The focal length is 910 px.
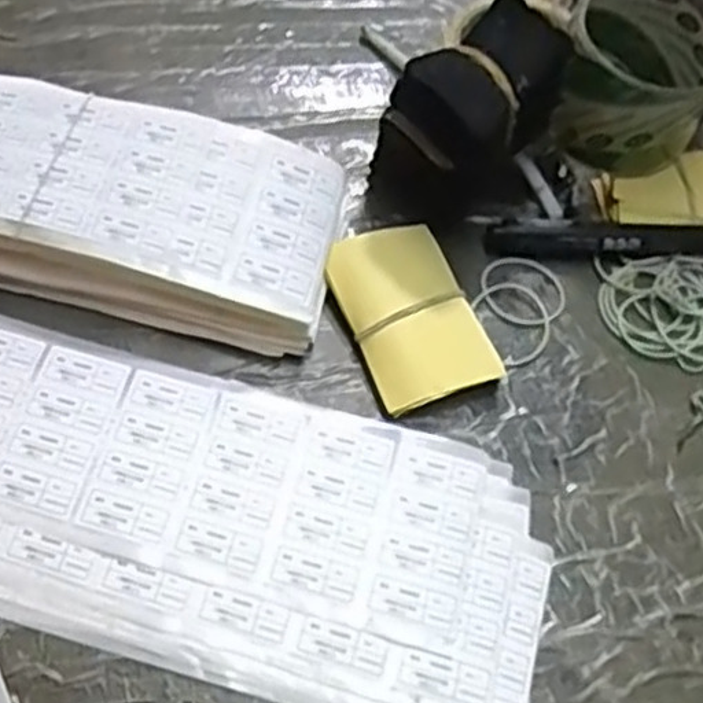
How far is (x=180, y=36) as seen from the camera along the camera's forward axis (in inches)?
20.78

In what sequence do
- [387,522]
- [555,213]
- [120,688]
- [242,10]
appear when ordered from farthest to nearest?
[242,10], [555,213], [387,522], [120,688]

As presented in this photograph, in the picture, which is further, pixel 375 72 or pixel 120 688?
pixel 375 72

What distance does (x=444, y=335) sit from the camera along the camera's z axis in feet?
1.45

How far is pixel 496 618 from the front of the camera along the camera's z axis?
15.49 inches

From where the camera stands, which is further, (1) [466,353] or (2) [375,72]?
(2) [375,72]

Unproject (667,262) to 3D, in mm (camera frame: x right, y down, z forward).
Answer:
(162, -46, 489)

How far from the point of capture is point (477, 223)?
1.602 ft

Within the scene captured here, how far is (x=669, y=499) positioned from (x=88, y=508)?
0.862ft

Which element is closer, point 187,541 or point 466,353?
point 187,541

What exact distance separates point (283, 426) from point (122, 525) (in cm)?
8.6

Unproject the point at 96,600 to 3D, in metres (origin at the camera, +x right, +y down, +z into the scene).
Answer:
(-0.107, 0.104, 0.372)

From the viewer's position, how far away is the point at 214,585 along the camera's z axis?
0.38 meters

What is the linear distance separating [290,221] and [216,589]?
177mm

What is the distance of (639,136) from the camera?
479 mm

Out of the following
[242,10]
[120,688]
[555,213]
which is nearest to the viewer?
[120,688]

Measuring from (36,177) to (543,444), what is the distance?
0.27 metres

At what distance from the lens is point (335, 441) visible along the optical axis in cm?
42.2

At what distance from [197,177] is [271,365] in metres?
0.10

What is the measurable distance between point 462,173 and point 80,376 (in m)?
0.21

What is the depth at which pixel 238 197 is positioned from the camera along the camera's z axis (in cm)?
44.0

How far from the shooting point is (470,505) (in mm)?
415

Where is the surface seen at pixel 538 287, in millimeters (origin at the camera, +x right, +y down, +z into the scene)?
(95, -33, 479)
